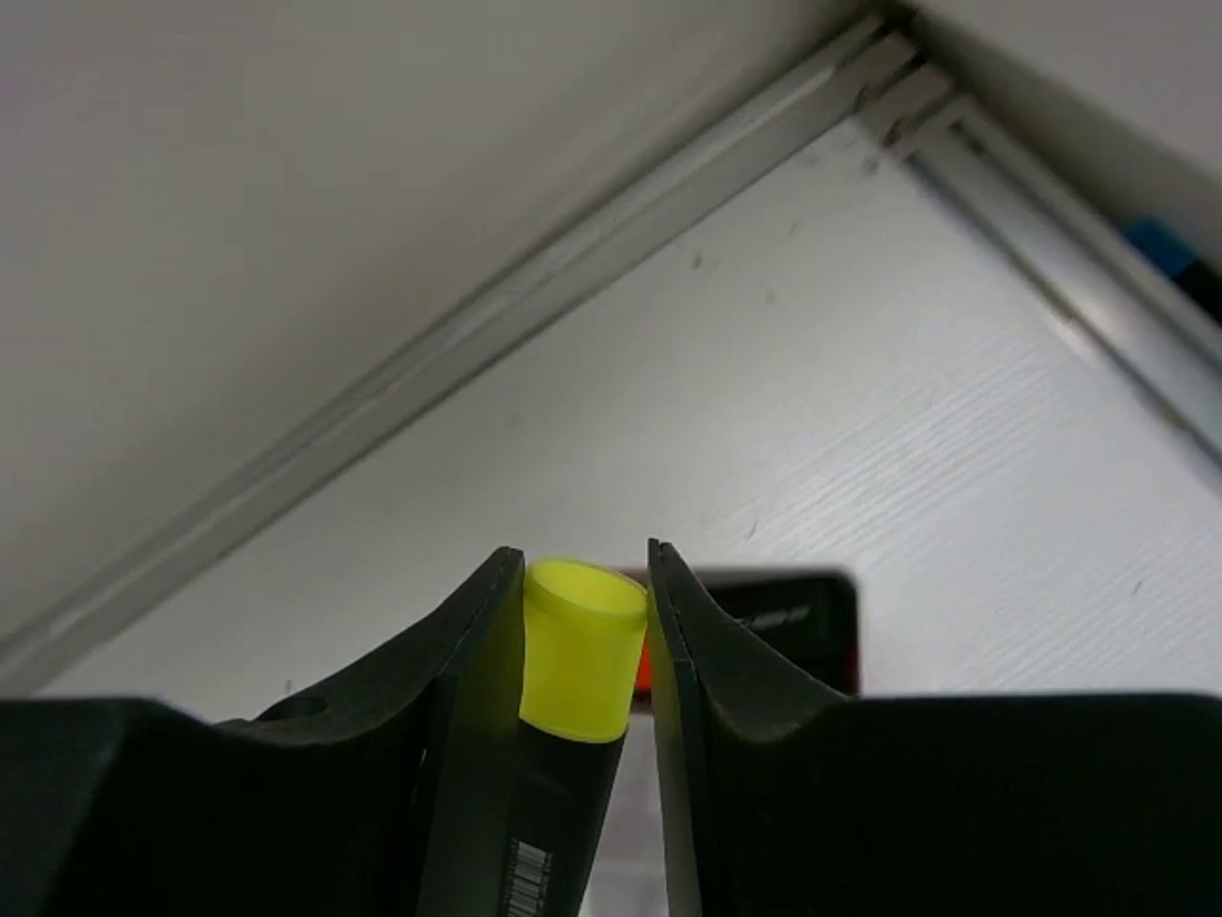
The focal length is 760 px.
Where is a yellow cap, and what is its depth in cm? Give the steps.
Pixel: (583, 610)
Edges: (571, 738), (588, 565)
Apparent size = √((588 − 571)² + (738 − 565)²) = 174 px
Physical size ≈ 3.4 cm
Distance = focal length × physical size ÷ apparent size = 760 × 3.4 ÷ 174 = 14.9 cm
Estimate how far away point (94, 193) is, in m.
0.275
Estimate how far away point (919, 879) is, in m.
0.029
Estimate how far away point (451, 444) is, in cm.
42.2
